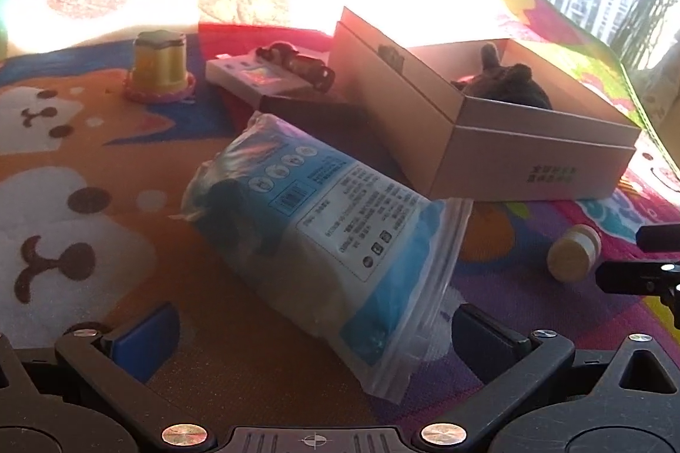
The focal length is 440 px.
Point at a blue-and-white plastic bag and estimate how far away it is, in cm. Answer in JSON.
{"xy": [329, 235], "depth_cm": 15.1}
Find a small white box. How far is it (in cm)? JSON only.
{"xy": [253, 74], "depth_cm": 31.9}
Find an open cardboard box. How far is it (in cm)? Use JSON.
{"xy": [517, 154], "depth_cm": 24.6}
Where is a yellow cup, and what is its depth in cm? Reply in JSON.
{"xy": [160, 63], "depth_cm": 28.6}
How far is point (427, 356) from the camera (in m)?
0.166
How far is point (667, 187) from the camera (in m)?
0.376
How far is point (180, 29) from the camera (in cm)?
40.4
